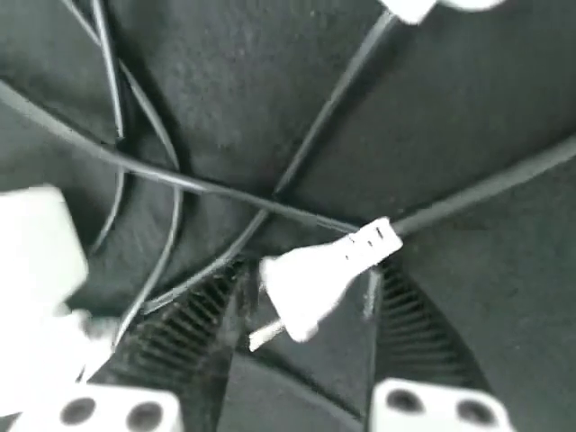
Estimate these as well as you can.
(1) Which is farther from the spot the photo was taken from, the surface at (x=526, y=102) or the surface at (x=385, y=409)?
Solution: the surface at (x=526, y=102)
(2) Is the surface at (x=389, y=20) farther from the camera than the surface at (x=495, y=254), or is it the other way around?
Solution: the surface at (x=495, y=254)
(3) The white plug at pixel (x=319, y=274): less than 6 centimetres from camera?
Solution: no
